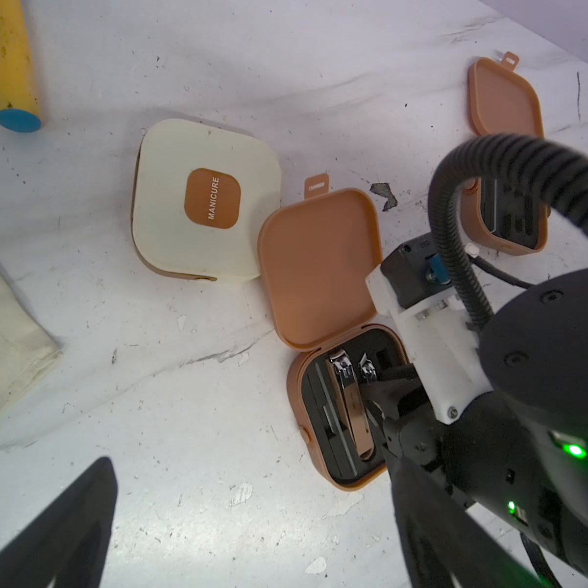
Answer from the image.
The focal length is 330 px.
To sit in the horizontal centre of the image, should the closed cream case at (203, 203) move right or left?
Right

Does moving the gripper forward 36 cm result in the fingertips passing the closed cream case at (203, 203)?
Yes

